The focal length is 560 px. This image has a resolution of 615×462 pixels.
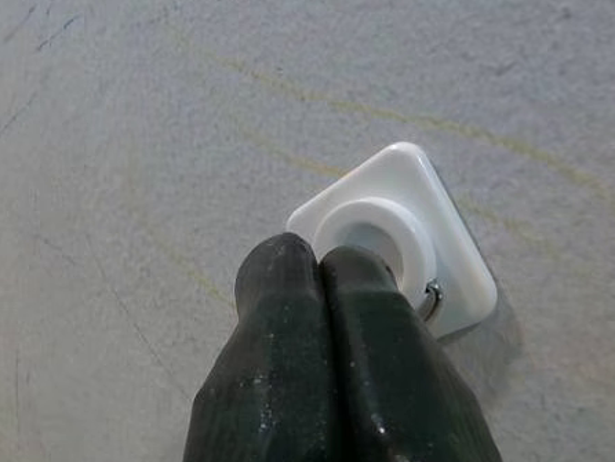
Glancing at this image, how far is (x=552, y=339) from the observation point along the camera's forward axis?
0.392 feet

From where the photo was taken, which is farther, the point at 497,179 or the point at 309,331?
the point at 497,179

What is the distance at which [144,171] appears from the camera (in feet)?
0.63

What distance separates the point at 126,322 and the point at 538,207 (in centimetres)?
15.6

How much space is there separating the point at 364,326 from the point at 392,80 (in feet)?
0.26

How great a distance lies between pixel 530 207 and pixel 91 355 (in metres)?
0.19

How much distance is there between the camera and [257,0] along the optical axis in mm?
155

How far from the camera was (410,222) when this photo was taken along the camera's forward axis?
0.13m

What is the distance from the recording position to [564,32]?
11.1 cm

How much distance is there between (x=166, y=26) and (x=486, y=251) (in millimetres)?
120

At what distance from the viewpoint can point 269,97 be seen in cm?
15.6

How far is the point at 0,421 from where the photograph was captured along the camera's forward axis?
30.1 cm

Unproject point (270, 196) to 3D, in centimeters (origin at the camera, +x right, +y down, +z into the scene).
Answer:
(-1.0, -1.0, 16.0)

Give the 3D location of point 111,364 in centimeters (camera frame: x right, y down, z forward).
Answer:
(-8.0, 5.4, 22.4)

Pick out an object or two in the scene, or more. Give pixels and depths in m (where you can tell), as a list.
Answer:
- white hook (393, 224): 0.130 m
- key ring (433, 297)

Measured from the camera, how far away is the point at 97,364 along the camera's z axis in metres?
0.23

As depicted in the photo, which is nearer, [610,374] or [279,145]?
[610,374]

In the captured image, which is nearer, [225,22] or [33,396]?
[225,22]
